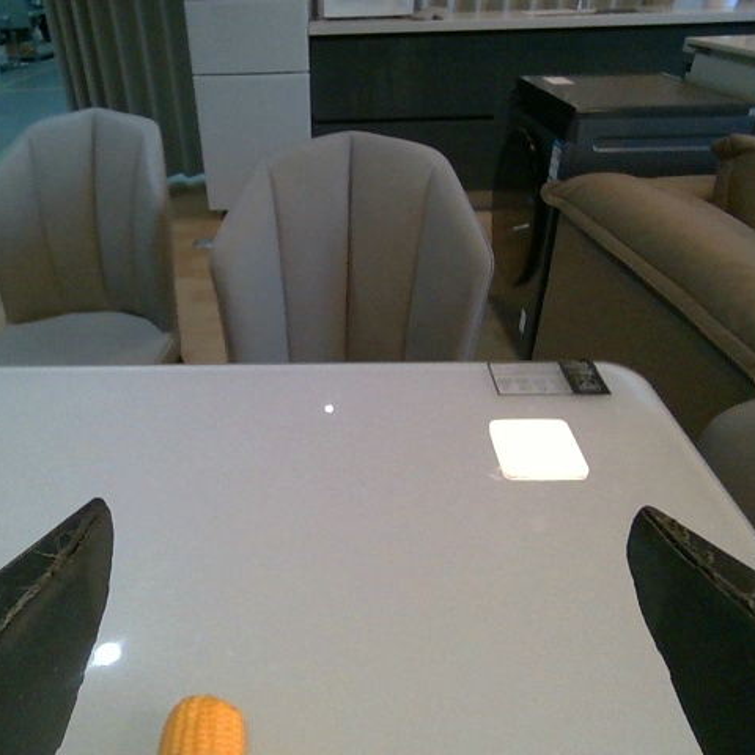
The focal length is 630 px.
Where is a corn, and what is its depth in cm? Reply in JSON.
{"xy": [203, 724], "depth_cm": 34.2}
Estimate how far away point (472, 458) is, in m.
0.673
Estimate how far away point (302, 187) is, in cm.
101.4
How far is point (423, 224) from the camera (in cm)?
100.9
